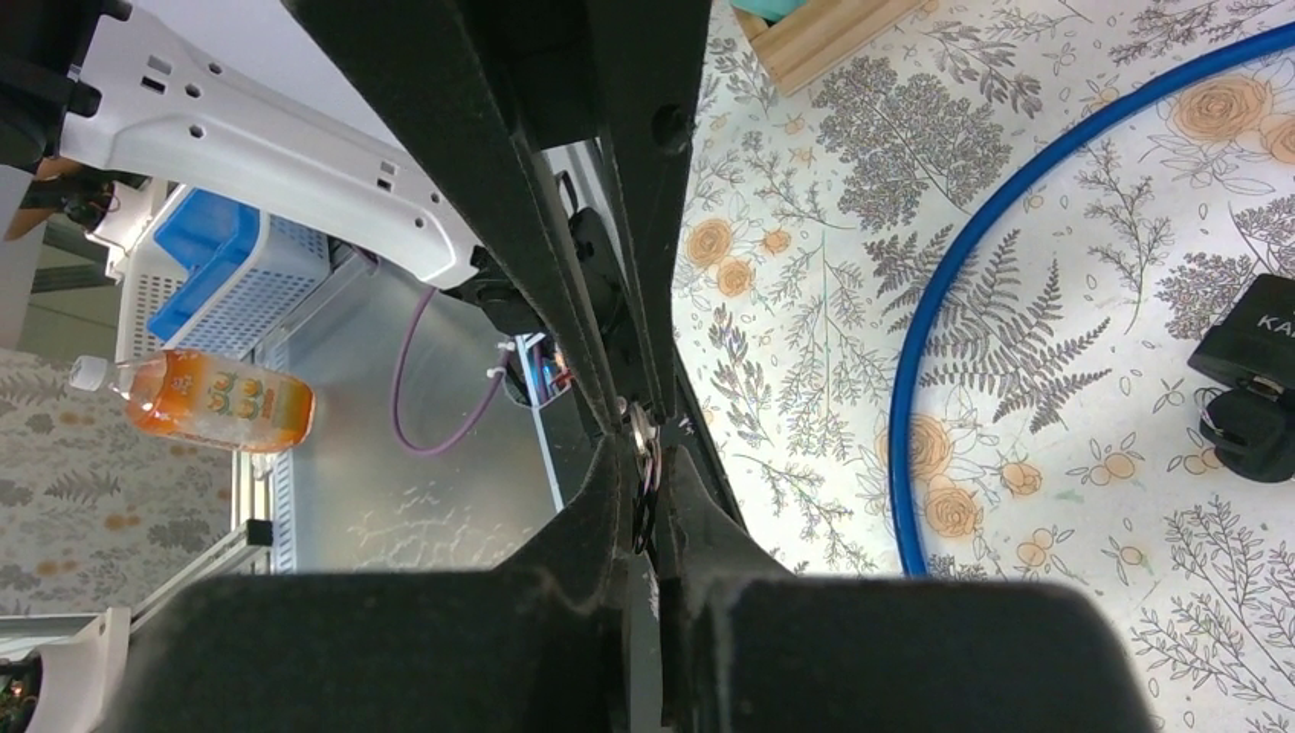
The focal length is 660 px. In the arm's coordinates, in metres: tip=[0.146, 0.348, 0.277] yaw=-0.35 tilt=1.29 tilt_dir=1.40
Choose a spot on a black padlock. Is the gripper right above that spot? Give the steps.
Black padlock: pixel (1260, 344)
Spot straight below the gripper: (920, 554)
Error right in the image: about 0.160 m
Error up in the image: about 0.076 m
Image right, in the arm's axes = (cos(yaw), sin(yaw)) = (cos(-0.35), sin(-0.35)) = (0.939, -0.343)
Image up, in the arm's axes = (-sin(yaw), cos(yaw)) = (0.343, 0.939)
Move = error right * image right + error up * image up = 0.160 * (0.939, -0.343) + 0.076 * (0.343, 0.939) = (0.176, 0.016) m
New position = tip + move = (0.146, 0.348) + (0.176, 0.016) = (0.322, 0.364) m
Distance to move = sqrt(0.176^2 + 0.016^2) = 0.177 m
Lined up (within 0.02 m)? 0.177 >= 0.02, so no
